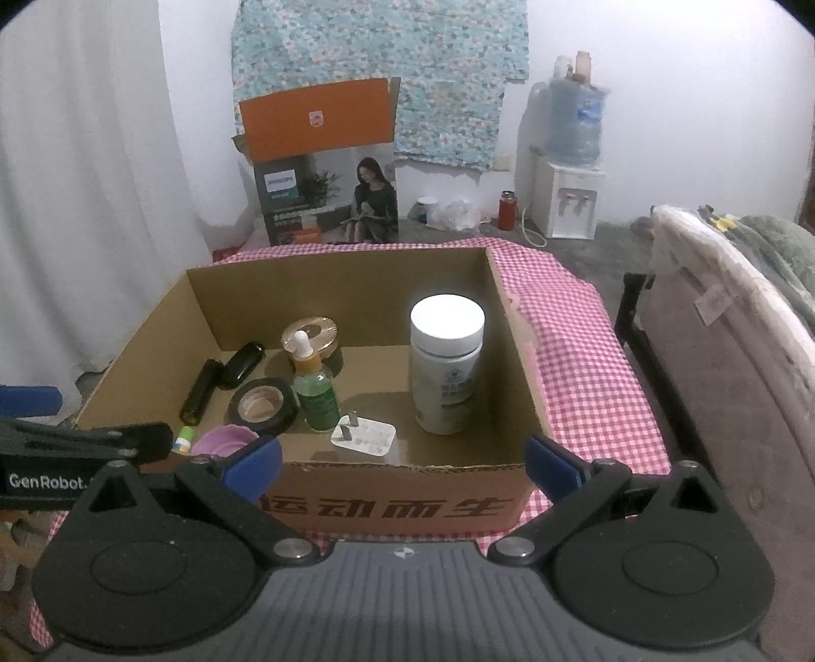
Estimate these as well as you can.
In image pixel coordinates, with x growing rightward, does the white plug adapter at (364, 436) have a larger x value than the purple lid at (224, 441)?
Yes
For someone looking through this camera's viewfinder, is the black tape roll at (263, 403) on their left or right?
Left
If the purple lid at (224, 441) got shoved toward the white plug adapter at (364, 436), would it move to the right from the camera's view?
Yes
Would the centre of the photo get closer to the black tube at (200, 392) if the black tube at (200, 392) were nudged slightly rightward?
Yes
